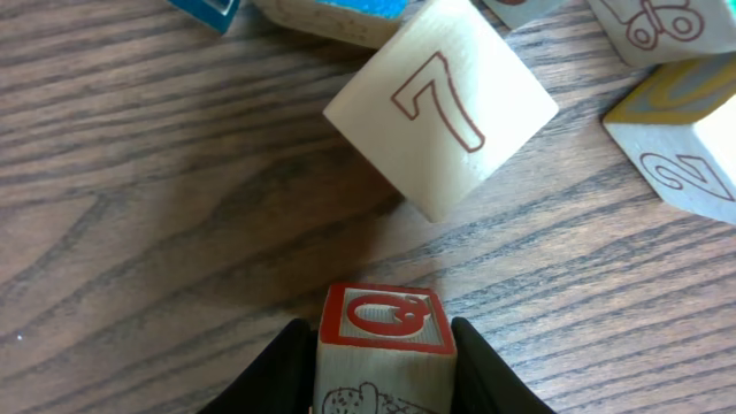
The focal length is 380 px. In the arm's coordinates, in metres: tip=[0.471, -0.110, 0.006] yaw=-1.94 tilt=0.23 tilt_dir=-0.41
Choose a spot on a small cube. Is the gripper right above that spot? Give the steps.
Small cube: pixel (386, 354)
Where the gripper would land: (365, 339)
Offset right in the picture: about 0.004 m
Offset up in the picture: about 0.010 m, after correcting for the viewing angle (in raw pixels, the point is below the landing spot)
Picture right, in the arm's axes = (cos(yaw), sin(yaw)) = (cos(-1.94), sin(-1.94)) = (-0.361, -0.933)
Picture up, in the arm's axes = (-sin(yaw), cos(yaw)) = (0.933, -0.361)
Move = offset right * picture right + offset up * picture up = 0.004 * (-0.361, -0.933) + 0.010 * (0.933, -0.361) = (0.008, -0.007) m
Goal = tip + move = (0.471, -0.110) + (0.008, -0.007) = (0.479, -0.117) m
Distance to move = sqrt(0.008^2 + (-0.007)^2) = 0.011 m
Lined up (within 0.02 m)? 0.011 < 0.02, so yes
